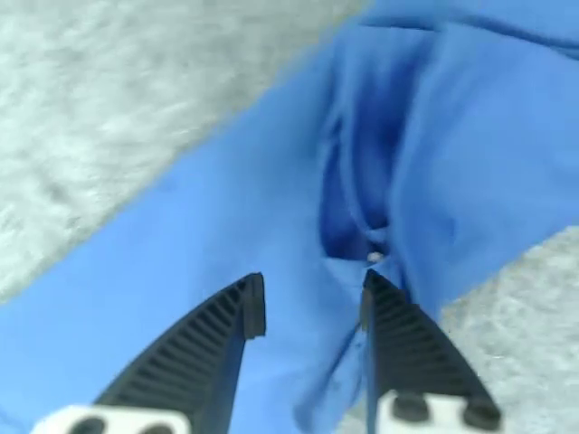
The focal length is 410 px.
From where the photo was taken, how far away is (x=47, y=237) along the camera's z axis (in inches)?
7.22

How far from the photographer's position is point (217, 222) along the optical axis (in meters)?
0.179

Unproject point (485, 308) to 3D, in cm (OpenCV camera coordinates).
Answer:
(9.1, 4.2, 18.9)

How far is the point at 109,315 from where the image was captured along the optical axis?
0.194m

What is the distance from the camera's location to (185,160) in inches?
6.76

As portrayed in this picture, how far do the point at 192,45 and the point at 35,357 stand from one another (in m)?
0.167

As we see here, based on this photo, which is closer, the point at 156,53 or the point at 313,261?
the point at 156,53

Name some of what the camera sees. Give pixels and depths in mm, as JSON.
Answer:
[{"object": "crumpled blue cloth shirt", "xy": [226, 227], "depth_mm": 180}]

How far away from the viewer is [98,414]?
0.073 m

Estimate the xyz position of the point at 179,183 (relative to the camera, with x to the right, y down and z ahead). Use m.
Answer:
(-0.046, -0.015, 0.175)

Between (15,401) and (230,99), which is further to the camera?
(15,401)

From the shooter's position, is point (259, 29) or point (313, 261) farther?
point (313, 261)

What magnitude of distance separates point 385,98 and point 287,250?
76 millimetres

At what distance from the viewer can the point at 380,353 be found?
0.093 meters

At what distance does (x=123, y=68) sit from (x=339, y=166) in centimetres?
9.4

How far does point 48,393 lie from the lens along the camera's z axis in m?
0.208

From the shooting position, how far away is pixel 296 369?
0.649 feet

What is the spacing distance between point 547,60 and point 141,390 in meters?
0.173
